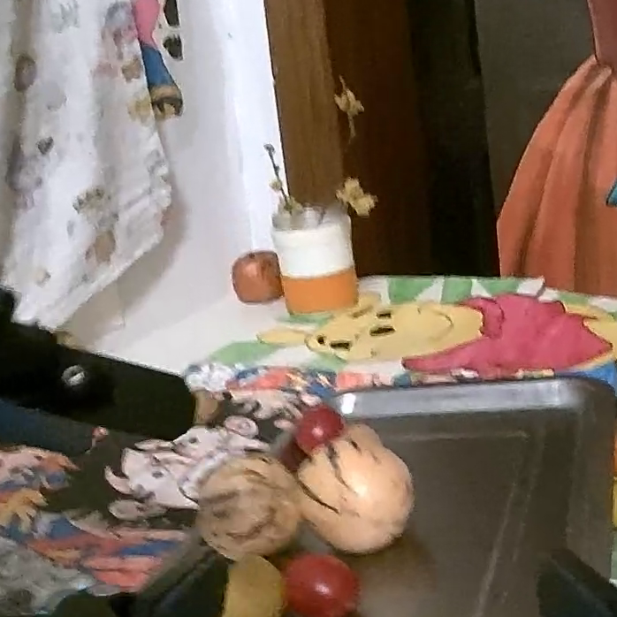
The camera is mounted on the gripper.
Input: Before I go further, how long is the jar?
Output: 0.109 metres
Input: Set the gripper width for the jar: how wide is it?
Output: 0.076 metres
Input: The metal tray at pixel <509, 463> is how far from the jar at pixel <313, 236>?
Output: 0.375 metres
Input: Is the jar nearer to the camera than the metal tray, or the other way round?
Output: the metal tray
